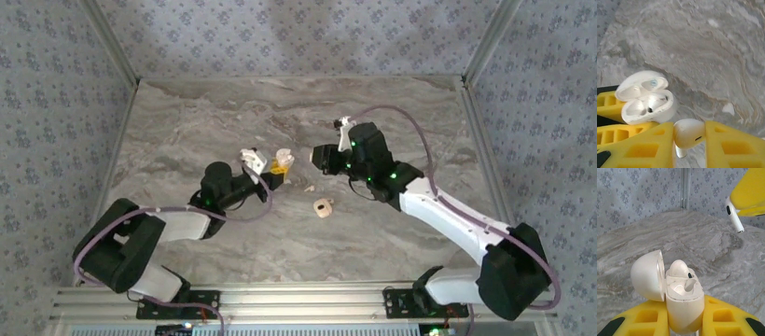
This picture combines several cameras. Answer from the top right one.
jaw tips to the open case near 648,104 forward along the tool axis (m) = 0.057
the open case near 648,104 left or right of hand = left
